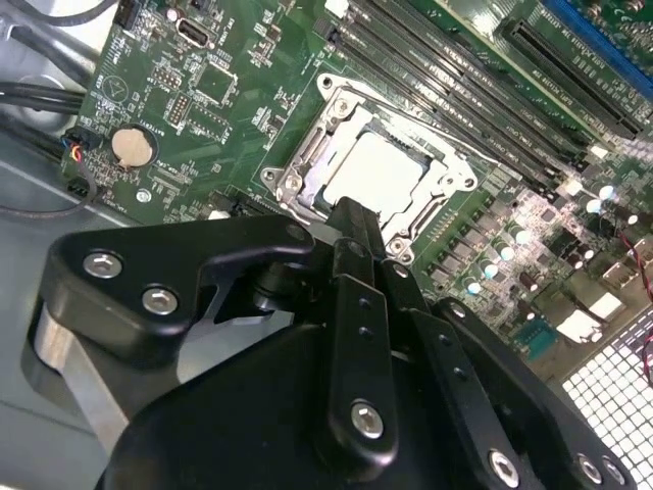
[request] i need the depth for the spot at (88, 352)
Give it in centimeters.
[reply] 6.6 centimeters
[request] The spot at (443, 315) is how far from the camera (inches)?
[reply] 4.5 inches
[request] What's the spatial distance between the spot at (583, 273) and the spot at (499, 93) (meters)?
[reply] 0.127 meters
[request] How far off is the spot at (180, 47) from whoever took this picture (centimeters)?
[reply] 19.1 centimeters
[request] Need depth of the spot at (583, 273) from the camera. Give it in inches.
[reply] 9.8 inches
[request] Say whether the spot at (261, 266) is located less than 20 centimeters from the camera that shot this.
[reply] Yes
